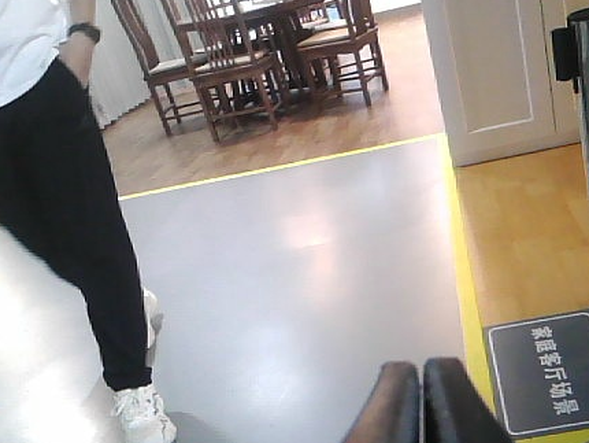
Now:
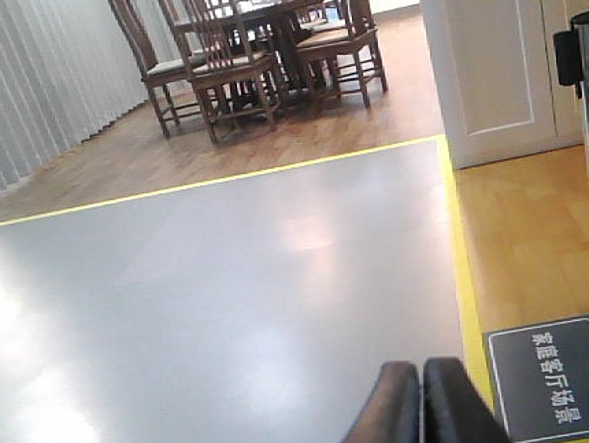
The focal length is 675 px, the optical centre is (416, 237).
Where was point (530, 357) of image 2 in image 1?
[530, 350]
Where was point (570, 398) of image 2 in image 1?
[568, 390]
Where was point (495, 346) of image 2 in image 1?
[495, 340]
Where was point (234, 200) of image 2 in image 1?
[236, 198]
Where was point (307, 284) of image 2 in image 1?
[308, 280]
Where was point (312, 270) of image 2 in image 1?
[314, 267]
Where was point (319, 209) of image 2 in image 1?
[320, 206]
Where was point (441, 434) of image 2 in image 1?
on the gripper
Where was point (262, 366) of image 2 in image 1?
[264, 361]
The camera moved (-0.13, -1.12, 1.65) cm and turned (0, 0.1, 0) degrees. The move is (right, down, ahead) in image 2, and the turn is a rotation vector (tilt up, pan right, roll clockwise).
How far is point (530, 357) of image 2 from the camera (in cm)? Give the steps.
Match in image 1: (530, 350)
Lens distortion: small
With the camera's turn undone = (530, 350) rotated by (0, -0.1, 0) degrees = (529, 350)
Shift in y = 350 - 357 = -7 px, too small to triangulate
Estimated depth ~ 154.6 cm
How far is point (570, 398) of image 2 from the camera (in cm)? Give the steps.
Match in image 1: (568, 390)
Lens distortion: small
With the camera's turn undone = (568, 390) rotated by (0, -0.1, 0) degrees = (567, 390)
Shift in y = 390 - 398 = -8 px, too small to triangulate
Estimated depth ~ 147.6 cm
